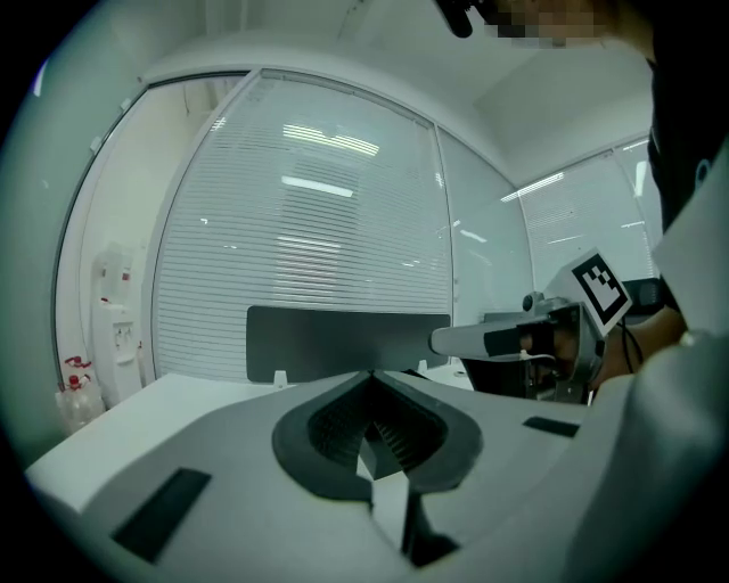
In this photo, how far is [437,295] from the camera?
2.513ft

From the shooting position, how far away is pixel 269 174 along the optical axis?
52.5 cm

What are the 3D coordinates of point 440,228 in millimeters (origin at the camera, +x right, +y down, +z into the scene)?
(378, -305, 815)

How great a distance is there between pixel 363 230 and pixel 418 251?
0.881ft

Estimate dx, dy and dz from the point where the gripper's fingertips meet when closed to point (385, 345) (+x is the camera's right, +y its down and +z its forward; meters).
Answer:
(0.061, 0.160, 0.497)

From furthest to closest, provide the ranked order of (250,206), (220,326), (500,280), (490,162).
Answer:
(490,162), (500,280), (250,206), (220,326)

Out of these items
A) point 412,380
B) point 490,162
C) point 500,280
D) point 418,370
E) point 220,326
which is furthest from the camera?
point 490,162

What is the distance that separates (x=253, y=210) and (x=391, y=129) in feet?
2.941

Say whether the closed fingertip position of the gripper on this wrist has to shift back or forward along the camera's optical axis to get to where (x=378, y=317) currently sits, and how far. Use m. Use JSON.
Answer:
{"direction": "forward", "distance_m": 0.496}

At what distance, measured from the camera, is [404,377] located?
0.321 feet

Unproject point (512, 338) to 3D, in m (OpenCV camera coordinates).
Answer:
(0.108, 0.038, 0.102)

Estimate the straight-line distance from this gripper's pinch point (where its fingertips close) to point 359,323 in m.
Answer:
0.473

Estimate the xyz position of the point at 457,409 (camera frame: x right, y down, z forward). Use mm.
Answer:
(36, 49, 56)

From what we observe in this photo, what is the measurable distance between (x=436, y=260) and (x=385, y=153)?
60.5 cm

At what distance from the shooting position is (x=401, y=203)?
2.416 feet

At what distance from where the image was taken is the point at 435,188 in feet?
2.769

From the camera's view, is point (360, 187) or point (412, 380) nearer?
point (412, 380)

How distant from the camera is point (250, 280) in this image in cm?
48.1

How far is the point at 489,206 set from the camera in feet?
3.485

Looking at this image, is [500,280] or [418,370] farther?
[500,280]

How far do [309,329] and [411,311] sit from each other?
0.415 metres

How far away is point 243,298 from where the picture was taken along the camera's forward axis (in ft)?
1.538

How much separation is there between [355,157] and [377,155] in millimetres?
126

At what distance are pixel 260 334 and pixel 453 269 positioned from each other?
0.876m

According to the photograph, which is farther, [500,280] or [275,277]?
[500,280]

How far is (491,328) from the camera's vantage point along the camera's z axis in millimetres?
116

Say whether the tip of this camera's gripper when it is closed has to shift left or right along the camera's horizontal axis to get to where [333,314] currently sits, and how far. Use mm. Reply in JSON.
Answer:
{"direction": "left", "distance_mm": 117}
